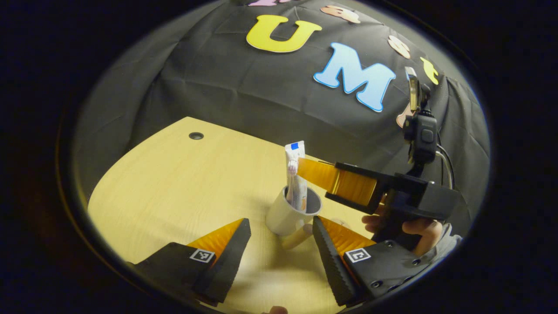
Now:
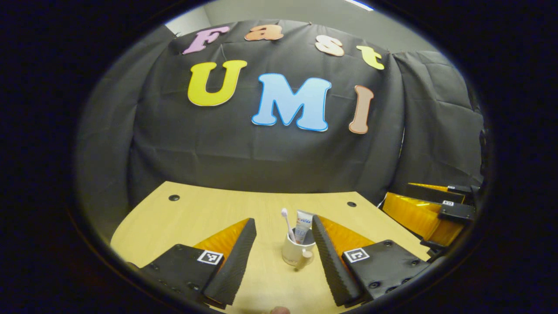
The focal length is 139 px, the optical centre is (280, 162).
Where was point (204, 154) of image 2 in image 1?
[249, 94]
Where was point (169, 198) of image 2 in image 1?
[189, 135]
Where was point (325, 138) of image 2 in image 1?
[376, 118]
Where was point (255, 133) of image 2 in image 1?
[313, 89]
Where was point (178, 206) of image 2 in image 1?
[200, 146]
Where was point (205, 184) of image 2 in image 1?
[234, 128]
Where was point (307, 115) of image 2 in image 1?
[368, 92]
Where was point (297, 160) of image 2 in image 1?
[343, 129]
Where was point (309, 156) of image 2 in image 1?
[355, 129]
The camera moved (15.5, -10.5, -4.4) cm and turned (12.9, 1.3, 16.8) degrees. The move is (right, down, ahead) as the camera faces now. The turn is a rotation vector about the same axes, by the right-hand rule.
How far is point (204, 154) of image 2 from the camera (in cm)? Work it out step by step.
In image 1: (249, 94)
Lens distortion: too large to triangulate
Depth ~ 61.3 cm
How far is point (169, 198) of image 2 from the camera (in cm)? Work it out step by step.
In image 1: (189, 135)
Lens distortion: too large to triangulate
Depth ~ 51.1 cm
